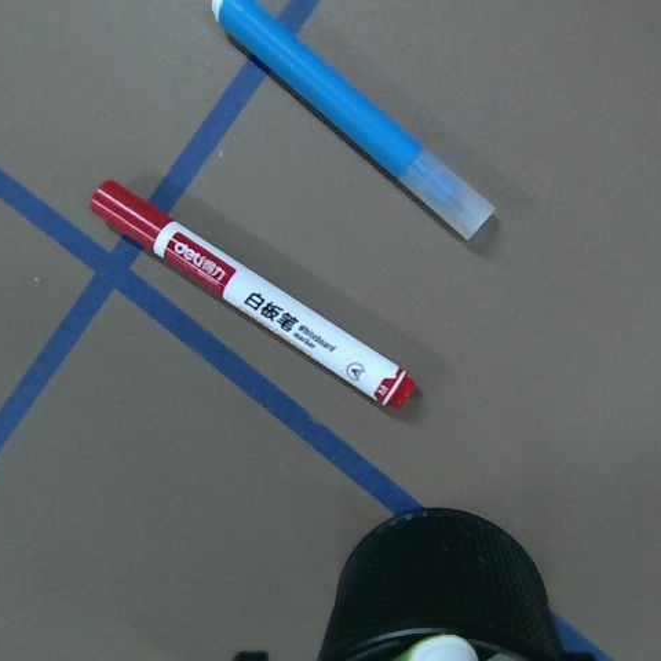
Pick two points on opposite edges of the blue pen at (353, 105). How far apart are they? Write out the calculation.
Real span: about 1.5 cm
Endpoints: (336, 125), (363, 94)
Apparent span = sqrt((363 - 336)^2 + (125 - 94)^2) = 41 px
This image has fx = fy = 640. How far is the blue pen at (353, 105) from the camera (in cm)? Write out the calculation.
Depth = focal length * real span / apparent span = 640 * 1.5 / 41 = 23.4 cm
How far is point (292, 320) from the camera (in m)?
0.239
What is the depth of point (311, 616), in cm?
25.6
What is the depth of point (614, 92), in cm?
23.6
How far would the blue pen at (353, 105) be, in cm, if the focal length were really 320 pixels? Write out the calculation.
Depth = focal length * real span / apparent span = 320 * 1.5 / 41 = 11.7 cm
